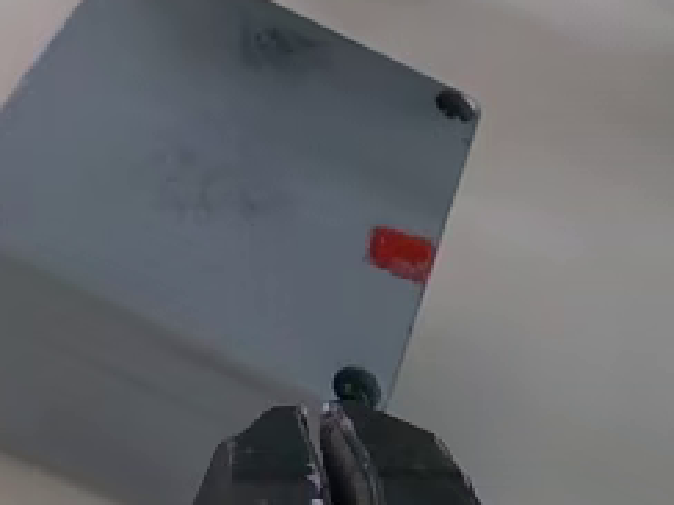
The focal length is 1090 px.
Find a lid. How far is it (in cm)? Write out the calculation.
Position in the image: (225, 150)
Edges: (26, 80), (428, 269)
Size in pixels = √((428 - 26)² + (269 - 80)²) = 444 px
Real size ≈ 6.6 cm
Depth = focal length · real size / size in pixels = 1090 · 6.6 / 444 = 16.2 cm
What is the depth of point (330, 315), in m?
0.152
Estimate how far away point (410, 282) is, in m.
0.159
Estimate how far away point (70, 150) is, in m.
0.157
